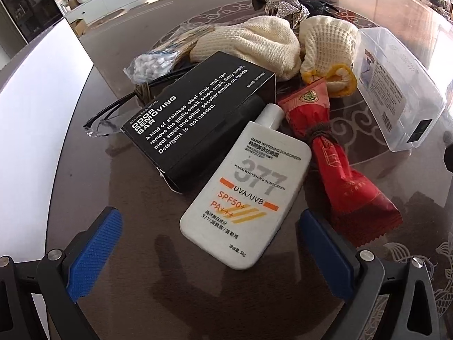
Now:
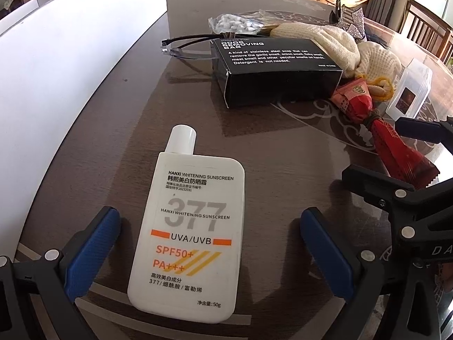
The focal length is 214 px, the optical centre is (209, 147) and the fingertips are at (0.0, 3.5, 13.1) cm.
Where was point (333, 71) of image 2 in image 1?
[265, 84]
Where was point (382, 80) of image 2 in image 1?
[338, 68]
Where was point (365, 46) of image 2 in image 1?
[307, 27]
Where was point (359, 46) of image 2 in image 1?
[299, 29]
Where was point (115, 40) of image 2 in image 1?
[53, 122]
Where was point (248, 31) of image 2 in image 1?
[163, 69]
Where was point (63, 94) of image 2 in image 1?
[25, 212]
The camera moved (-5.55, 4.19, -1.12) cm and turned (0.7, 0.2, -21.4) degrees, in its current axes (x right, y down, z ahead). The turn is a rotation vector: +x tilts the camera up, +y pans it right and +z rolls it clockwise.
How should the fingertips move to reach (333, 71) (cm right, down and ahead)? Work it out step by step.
In image 1: (265, 84)
Lens distortion: too large to triangulate
Depth by eye ≈ 14.0 cm
Right of the camera ≈ 9.8 cm
Down from the camera ≈ -6.0 cm
Offset = (right, down, depth) - fingertips = (9.8, -6.0, 14.0) - (0.0, 3.5, 13.1) = (9.8, -9.5, 0.9) cm
Would the fingertips close on that exact spot? no
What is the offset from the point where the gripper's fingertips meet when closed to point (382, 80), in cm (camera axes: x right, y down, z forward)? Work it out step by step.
In image 1: (338, 68)
Lens distortion: too large to triangulate
Depth by eye ≈ 15.1 cm
Right of the camera ≈ 17.0 cm
Down from the camera ≈ -6.6 cm
Offset = (right, down, depth) - fingertips = (17.0, -6.6, 15.1) - (0.0, 3.5, 13.1) = (17.0, -10.1, 2.0) cm
Would the fingertips close on that exact spot? no
